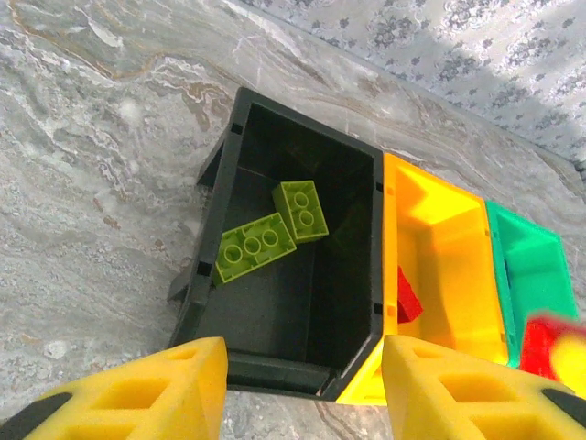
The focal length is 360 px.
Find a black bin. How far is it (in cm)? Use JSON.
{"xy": [298, 321], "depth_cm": 28.0}
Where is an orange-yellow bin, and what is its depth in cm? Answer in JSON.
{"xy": [436, 236], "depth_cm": 35.5}
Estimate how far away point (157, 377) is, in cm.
7.0
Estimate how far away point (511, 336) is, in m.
0.28
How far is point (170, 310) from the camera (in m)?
0.24
